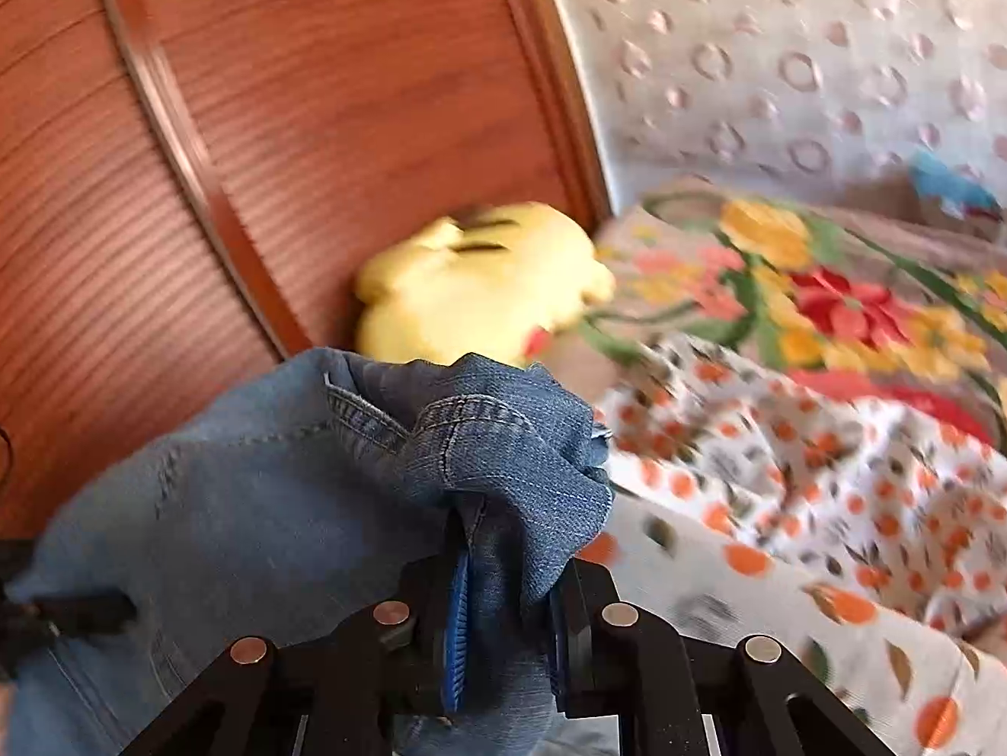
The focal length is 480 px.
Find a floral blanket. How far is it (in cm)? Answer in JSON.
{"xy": [895, 337], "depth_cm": 54.3}
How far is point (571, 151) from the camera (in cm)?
83.9
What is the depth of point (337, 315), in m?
0.579
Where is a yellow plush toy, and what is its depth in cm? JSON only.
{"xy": [489, 286], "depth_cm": 55.6}
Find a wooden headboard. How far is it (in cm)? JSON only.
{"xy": [180, 87], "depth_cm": 33.2}
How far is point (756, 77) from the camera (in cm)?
113.5
